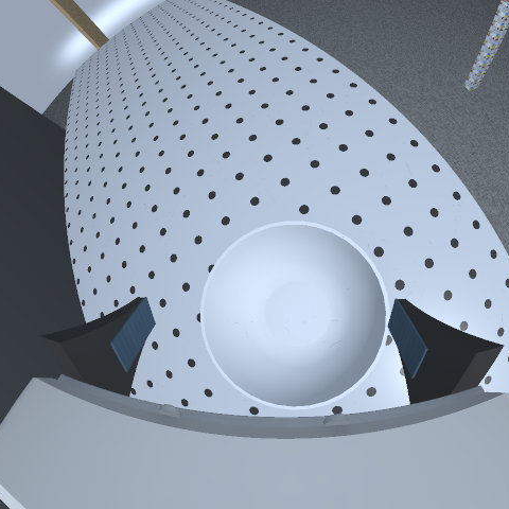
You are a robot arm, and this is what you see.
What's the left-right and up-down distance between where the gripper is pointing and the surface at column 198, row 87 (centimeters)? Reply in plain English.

The offset is 12.5 cm to the left and 16.5 cm up.

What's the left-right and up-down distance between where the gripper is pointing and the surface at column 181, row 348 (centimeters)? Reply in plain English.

The offset is 10.4 cm to the left and 13.1 cm down.

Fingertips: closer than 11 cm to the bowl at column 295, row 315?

No

